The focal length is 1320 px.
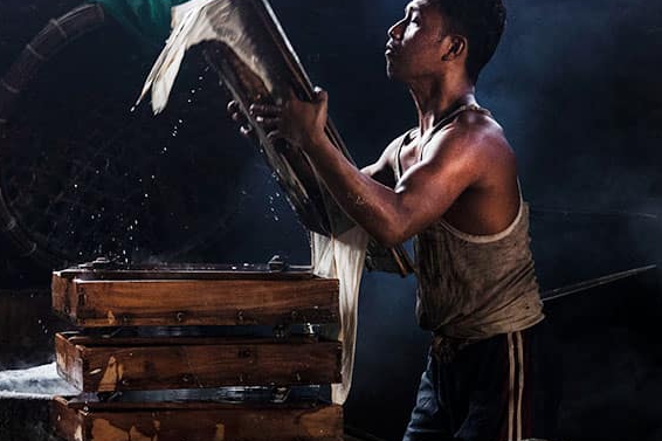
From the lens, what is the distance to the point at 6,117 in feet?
25.5

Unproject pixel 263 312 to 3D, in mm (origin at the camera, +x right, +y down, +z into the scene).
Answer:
(-188, 259, 3667)

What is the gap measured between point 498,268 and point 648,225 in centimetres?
354

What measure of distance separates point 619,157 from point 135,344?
525 centimetres

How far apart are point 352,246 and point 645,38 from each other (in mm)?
4540

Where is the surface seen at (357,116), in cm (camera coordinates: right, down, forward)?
(18, -71, 907)

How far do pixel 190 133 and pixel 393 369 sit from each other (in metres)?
2.01

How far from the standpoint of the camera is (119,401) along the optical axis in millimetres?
3597

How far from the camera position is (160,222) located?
8.26m

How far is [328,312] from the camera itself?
12.2ft

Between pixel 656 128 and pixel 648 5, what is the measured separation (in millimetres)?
741

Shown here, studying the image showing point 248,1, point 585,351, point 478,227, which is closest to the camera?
point 248,1

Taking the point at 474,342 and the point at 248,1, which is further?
the point at 474,342

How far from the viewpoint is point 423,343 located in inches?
335

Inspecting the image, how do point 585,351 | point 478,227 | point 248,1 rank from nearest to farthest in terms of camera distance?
1. point 248,1
2. point 478,227
3. point 585,351

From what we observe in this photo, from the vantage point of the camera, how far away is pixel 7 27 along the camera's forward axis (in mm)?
8294

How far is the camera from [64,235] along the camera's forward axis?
7.98m

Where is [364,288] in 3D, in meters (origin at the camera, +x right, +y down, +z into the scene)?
(0.22, 0.45, 8.69)

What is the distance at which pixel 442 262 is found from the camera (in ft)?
14.6

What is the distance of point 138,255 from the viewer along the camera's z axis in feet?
26.7

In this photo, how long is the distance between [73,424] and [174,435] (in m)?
0.29

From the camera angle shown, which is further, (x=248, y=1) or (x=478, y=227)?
(x=478, y=227)

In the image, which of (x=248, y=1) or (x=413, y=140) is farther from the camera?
(x=413, y=140)
